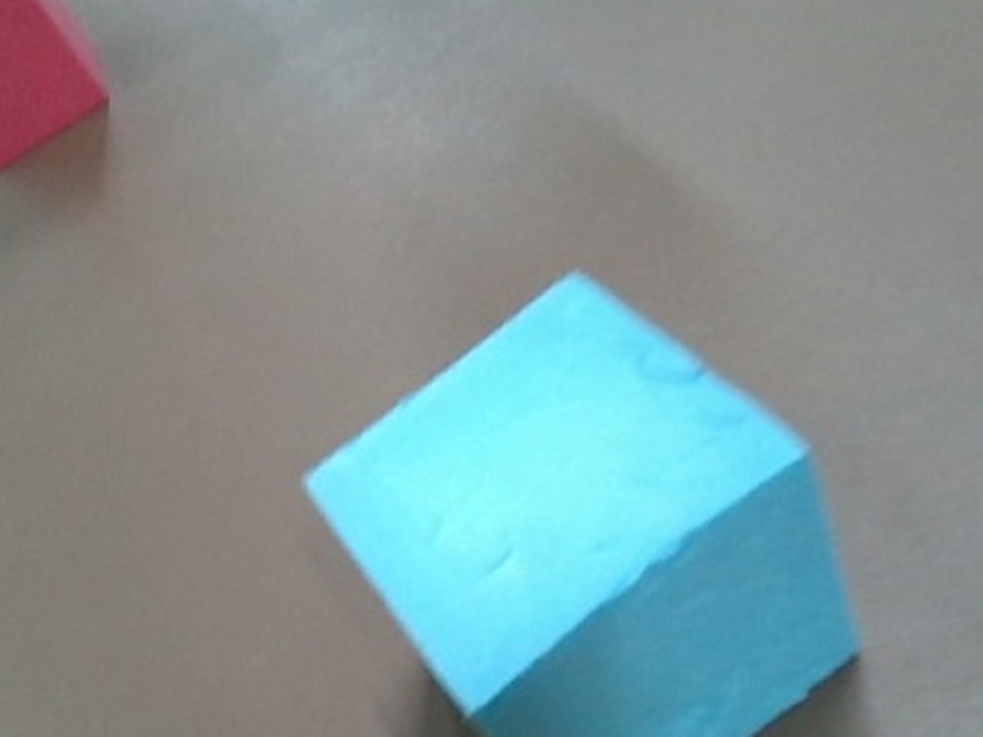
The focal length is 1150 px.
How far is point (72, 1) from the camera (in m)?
0.557
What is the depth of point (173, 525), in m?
0.296
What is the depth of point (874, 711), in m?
0.193
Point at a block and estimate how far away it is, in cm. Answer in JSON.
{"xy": [581, 522], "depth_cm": 16.8}
